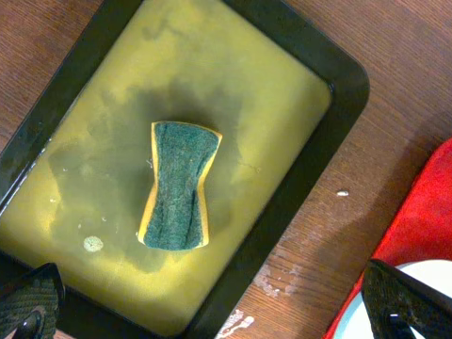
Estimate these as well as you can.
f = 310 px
Lateral offset, tool tip to the sponge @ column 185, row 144, in inches?
Left: 0.8in

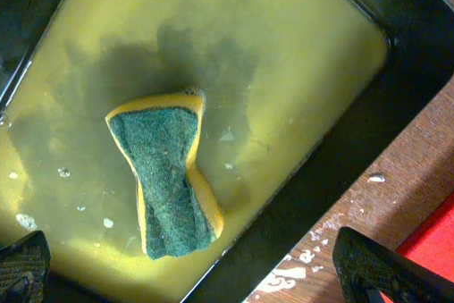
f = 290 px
Lateral offset, tool tip to the black tray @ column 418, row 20, in inches?
Right: 4.5in

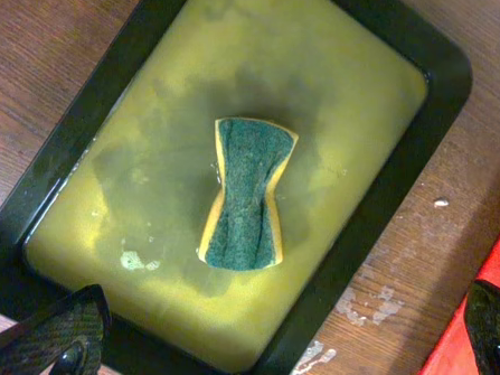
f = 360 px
Lateral offset, tool tip to the black tray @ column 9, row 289, in inches?
Left: 6.2in

